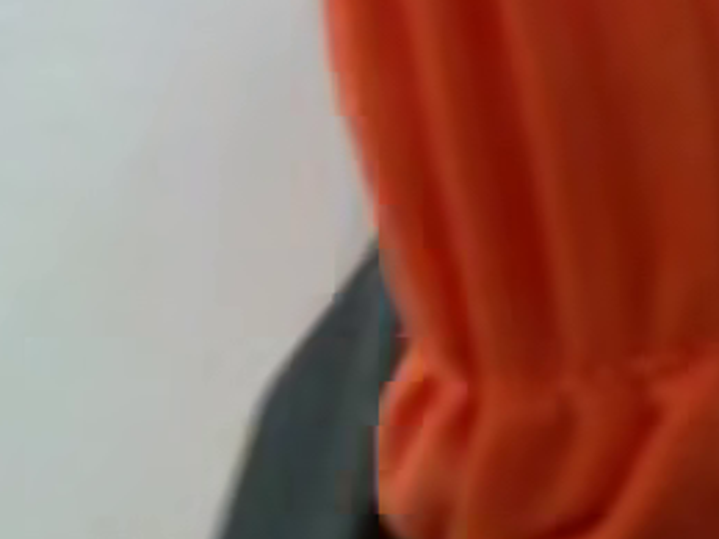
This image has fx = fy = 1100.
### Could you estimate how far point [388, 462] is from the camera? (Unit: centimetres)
About 6.6 centimetres.

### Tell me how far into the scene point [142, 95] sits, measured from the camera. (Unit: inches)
About 10.9 inches.

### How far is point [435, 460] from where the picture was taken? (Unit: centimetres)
About 6.4 centimetres.

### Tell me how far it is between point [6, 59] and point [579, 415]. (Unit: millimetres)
About 259 millimetres.

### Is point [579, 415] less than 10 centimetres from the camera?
Yes.

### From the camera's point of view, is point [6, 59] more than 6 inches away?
Yes.

